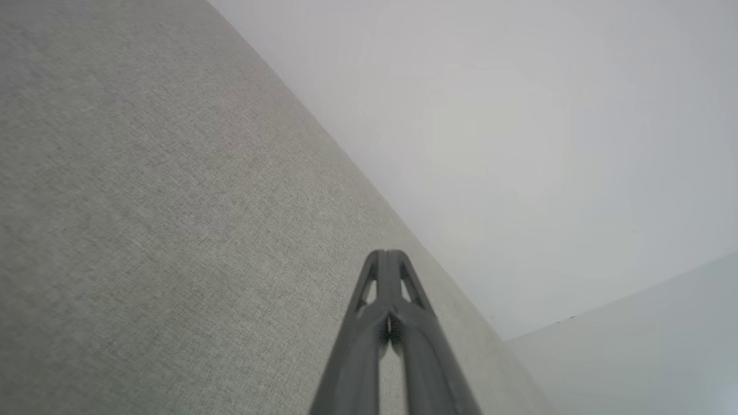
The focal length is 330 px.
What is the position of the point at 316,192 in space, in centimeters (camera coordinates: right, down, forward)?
(-5.1, -1.5, 31.7)

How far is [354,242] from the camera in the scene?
0.32 meters

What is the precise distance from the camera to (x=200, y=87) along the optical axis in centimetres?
27.5

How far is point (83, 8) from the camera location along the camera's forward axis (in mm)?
229

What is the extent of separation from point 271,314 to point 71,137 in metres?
0.14

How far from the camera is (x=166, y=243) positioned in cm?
18.0

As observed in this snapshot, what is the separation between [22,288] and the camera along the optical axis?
0.13 m

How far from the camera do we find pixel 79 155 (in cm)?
17.1

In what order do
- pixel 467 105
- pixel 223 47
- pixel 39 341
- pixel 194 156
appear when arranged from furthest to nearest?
pixel 467 105
pixel 223 47
pixel 194 156
pixel 39 341

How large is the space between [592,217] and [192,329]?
2.253ft

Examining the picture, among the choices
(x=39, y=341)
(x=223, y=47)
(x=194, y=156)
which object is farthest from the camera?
(x=223, y=47)

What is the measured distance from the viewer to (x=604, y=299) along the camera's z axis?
0.71 m

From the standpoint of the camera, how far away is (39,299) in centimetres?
13.2

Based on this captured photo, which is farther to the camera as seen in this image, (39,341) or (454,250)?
(454,250)

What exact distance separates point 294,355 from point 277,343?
0.01m

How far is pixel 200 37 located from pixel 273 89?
8.4 cm

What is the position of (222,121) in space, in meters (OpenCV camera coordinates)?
(-0.119, -0.070, 0.271)

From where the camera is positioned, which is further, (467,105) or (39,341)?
(467,105)

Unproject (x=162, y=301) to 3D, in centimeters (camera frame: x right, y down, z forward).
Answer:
(-10.1, 4.6, 16.4)

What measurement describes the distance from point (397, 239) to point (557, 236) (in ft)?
1.42

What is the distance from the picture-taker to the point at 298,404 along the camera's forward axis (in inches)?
7.47

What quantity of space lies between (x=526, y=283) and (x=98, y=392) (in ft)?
2.52

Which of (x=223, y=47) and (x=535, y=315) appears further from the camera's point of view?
(x=535, y=315)
